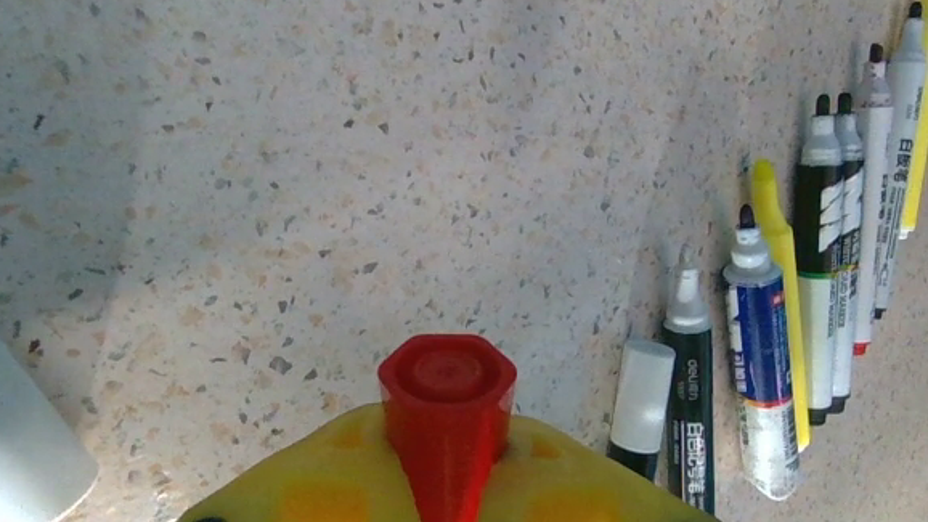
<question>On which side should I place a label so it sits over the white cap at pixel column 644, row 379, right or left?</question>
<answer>right</answer>
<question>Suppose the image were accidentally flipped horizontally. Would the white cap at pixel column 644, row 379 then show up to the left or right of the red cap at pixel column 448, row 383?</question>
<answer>left</answer>
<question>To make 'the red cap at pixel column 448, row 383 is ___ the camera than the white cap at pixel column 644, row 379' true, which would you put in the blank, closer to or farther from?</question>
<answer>closer to</answer>
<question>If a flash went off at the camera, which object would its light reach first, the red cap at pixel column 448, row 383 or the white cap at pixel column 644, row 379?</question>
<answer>the red cap</answer>
